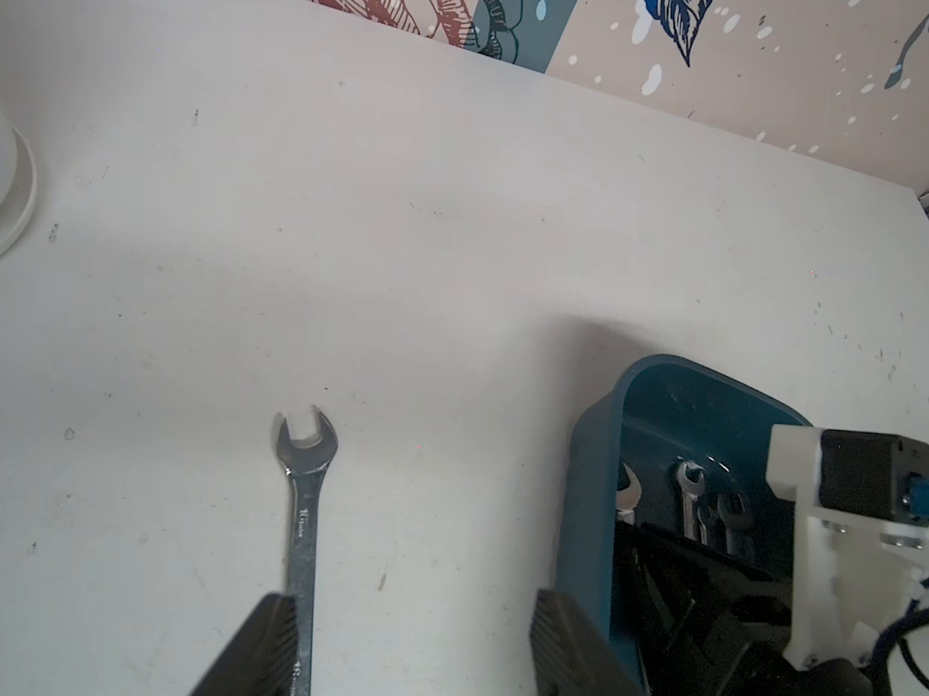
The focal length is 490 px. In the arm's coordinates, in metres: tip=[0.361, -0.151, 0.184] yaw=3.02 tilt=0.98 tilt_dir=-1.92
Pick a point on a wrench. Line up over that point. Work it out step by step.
Wrench: pixel (306, 458)
Where the gripper would land: (309, 607)
Gap right in the image ≈ -0.008 m
Gap up in the image ≈ 0.067 m
Image right, in the arm's axes = (cos(yaw), sin(yaw)) = (cos(3.02), sin(3.02)) = (-0.993, 0.121)
Image up, in the arm's axes = (-sin(yaw), cos(yaw)) = (-0.121, -0.993)
Move = gap right · image right + gap up · image up = -0.008 · (-0.993, 0.121) + 0.067 · (-0.121, -0.993) = (0.000, -0.067) m
Goal = tip + move = (0.361, -0.151) + (0.000, -0.067) = (0.361, -0.218) m
Length of the move = √(0.000² + (-0.067)²) = 0.067 m
Lined up already (within 0.02 m)? 0.067 ≥ 0.02, so no
